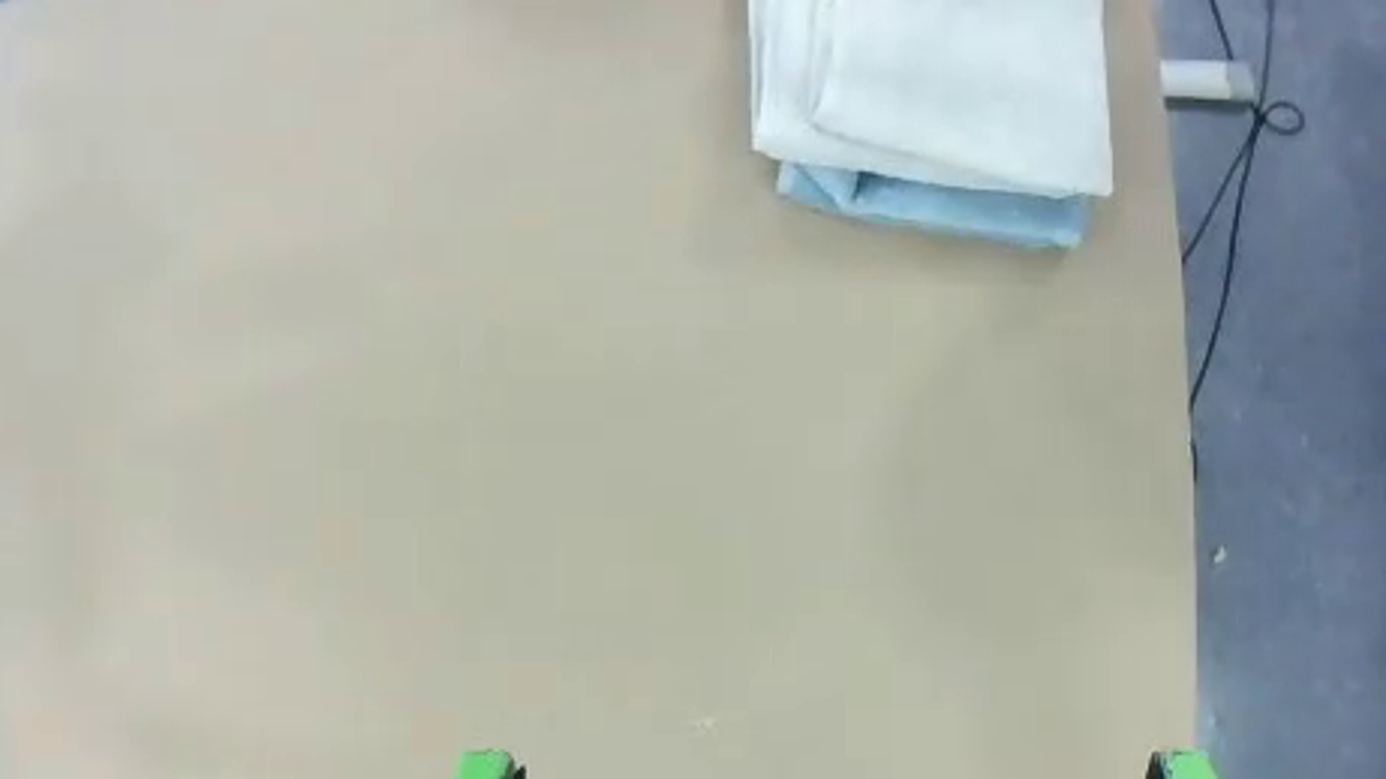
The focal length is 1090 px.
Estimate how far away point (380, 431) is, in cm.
57.5
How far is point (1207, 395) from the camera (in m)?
1.464
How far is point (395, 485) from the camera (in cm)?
57.4
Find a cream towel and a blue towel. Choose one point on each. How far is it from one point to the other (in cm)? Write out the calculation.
Cream towel: at (936, 25), depth ≈ 55.0 cm
Blue towel: at (936, 209), depth ≈ 56.3 cm
Difference in the image plane ≈ 10.2 cm
Depth difference = 56.3 − 55.0 = 1.3 cm
Straight-line distance = √(difference in the image plane² + depth difference²) = √(10.2² + 1.3²) = 10.3 cm
